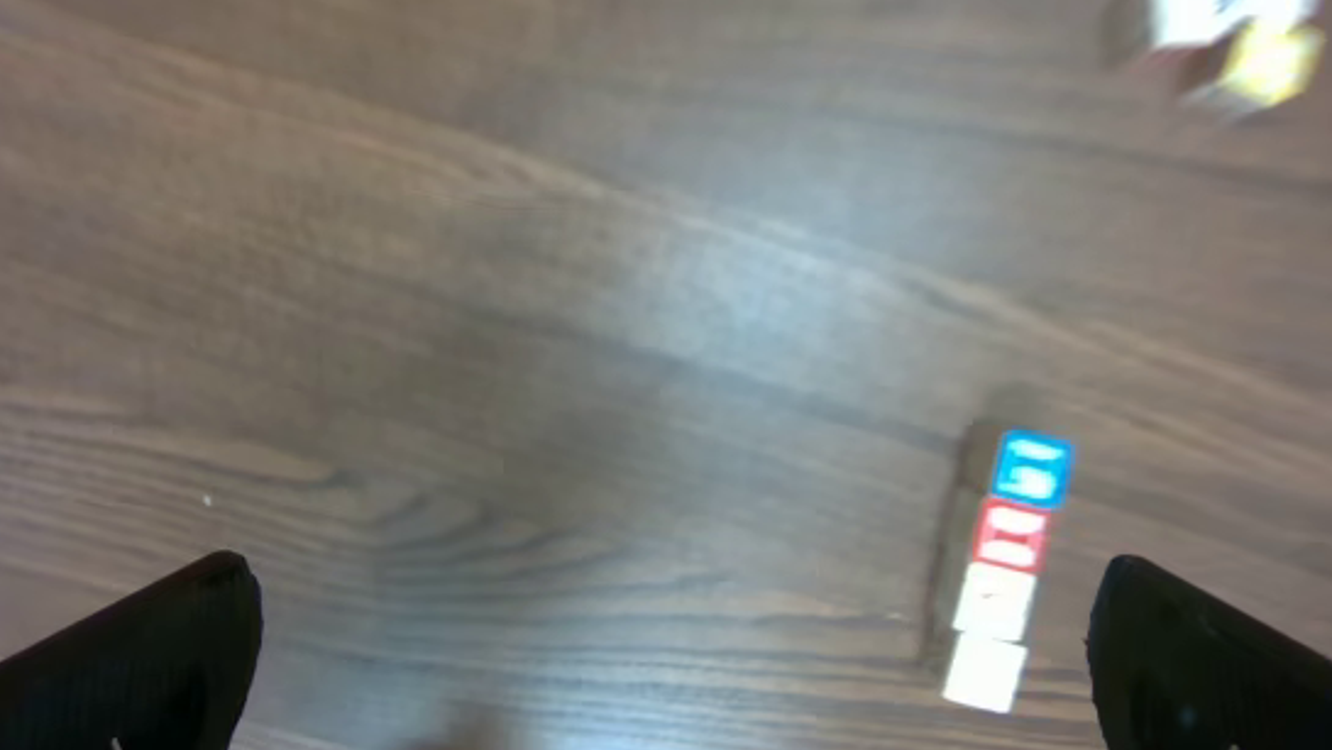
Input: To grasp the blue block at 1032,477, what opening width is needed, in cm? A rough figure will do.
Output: The blue block at 1032,477: about 3cm.
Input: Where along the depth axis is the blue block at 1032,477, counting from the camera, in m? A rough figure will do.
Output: I'd estimate 0.35m.
